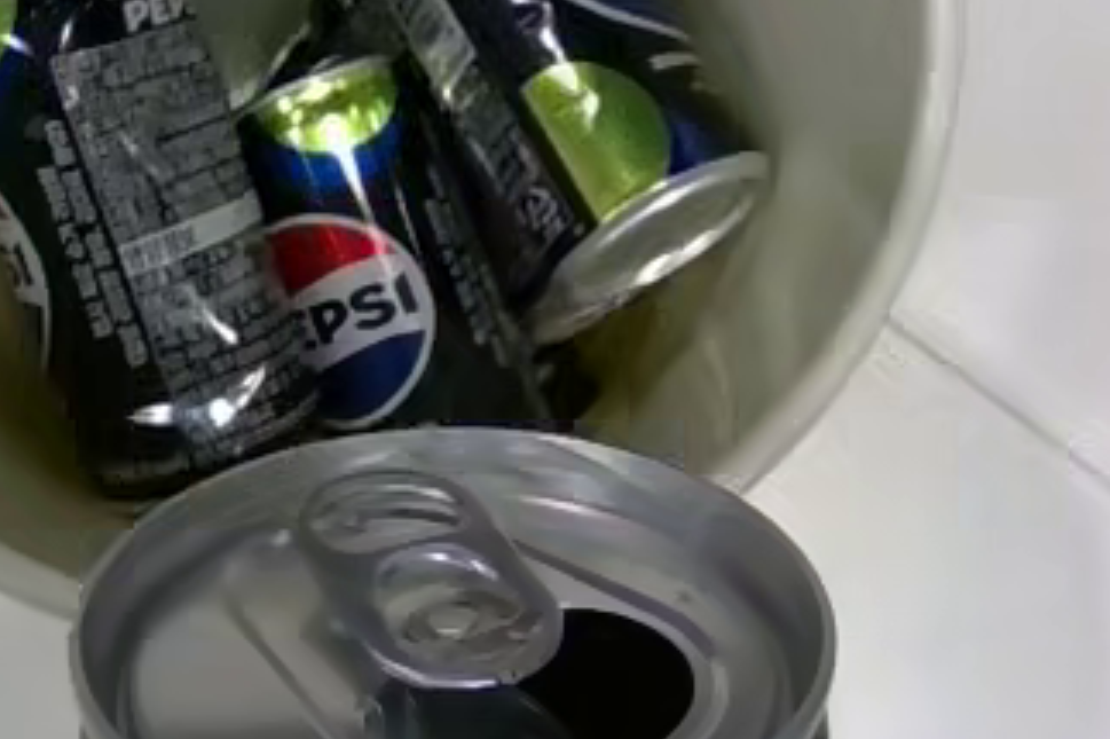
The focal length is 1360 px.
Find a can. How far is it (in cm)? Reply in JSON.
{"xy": [94, 132], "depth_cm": 25.0}
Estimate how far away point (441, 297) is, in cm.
27.5
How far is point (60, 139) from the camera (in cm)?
24.8
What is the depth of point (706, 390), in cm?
25.5
